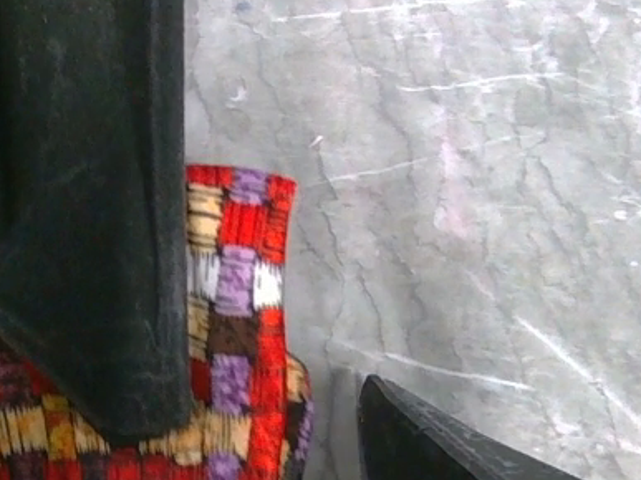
What is the range offset of the surface at (348, 472) behind the surface at (178, 230)? Roughly is fine.

6 cm

Between the surface at (240, 14) and the surface at (106, 214), what's closest to the camera?

The surface at (106, 214)

Quick one: depth of the surface at (121, 331)? Roughly is fine.

9 cm

What is the distance between the surface at (240, 14) and the surface at (348, 472), measured point to point? Roughly is fine.

11 cm

Let me know the depth of the surface at (244, 452). Roughly is fine.

9 cm

Can you tell how far the surface at (514, 191) is from the camera? Roughly is fine.

18 cm

How far is the surface at (244, 452) away from the surface at (121, 331)? Roughly is fine.

2 cm

